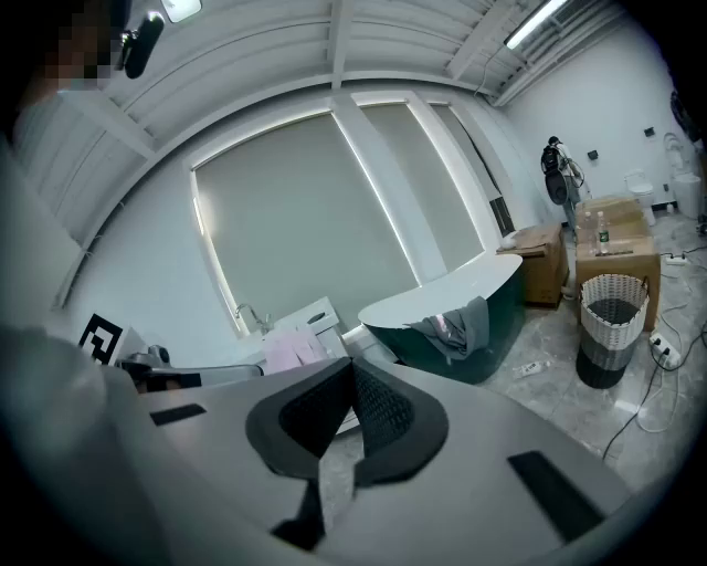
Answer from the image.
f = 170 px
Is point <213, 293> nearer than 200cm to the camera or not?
Yes.
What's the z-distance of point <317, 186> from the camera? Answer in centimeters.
Roughly 129.6cm from the viewpoint.
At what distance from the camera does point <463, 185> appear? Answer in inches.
It's roughly 59.1in from the lens.
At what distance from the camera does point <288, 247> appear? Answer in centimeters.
Around 123.8cm.
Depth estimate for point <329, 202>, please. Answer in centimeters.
Estimated at 131.6cm.
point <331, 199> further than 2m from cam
No.
